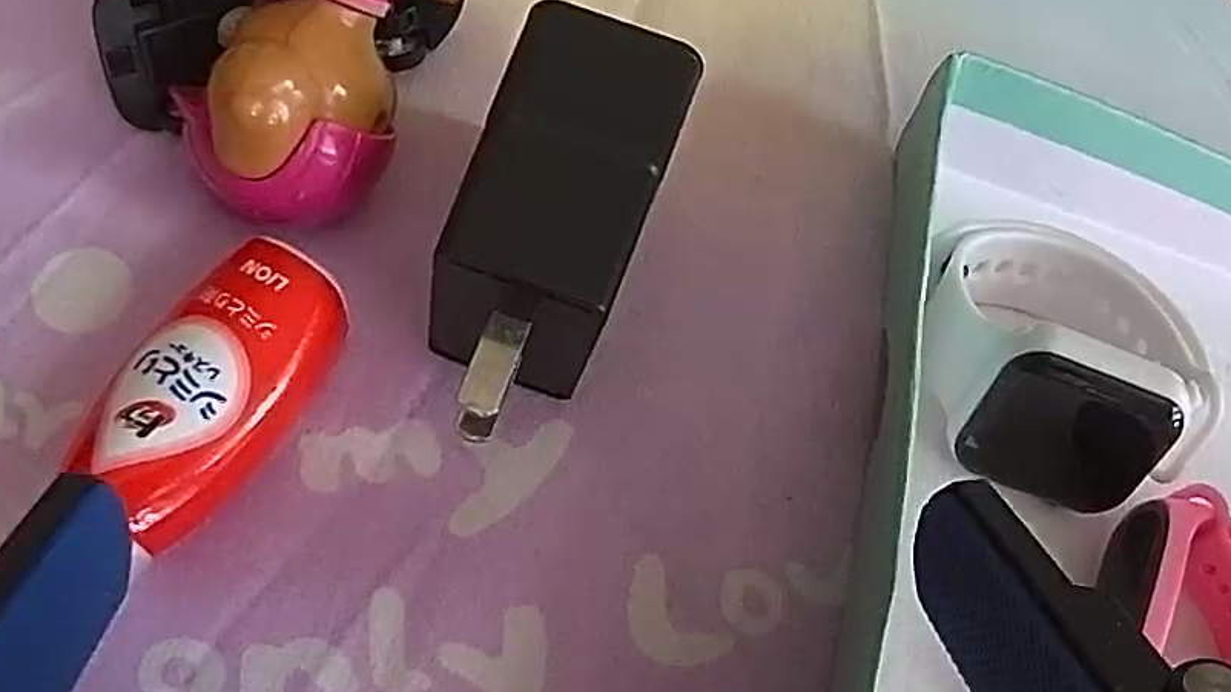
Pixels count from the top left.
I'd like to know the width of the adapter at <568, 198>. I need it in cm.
2.7 cm
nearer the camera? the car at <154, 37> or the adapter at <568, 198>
the adapter
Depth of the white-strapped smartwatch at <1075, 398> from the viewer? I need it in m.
0.129 m
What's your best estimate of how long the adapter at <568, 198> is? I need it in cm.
6.9 cm
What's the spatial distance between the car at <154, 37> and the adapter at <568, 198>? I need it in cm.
8.4 cm
